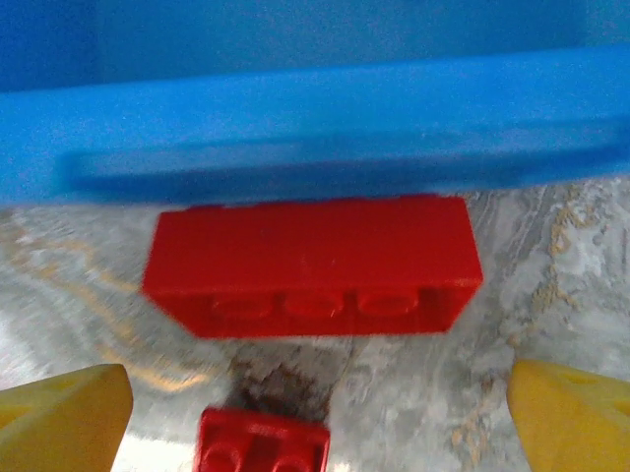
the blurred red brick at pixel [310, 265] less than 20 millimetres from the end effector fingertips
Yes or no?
no
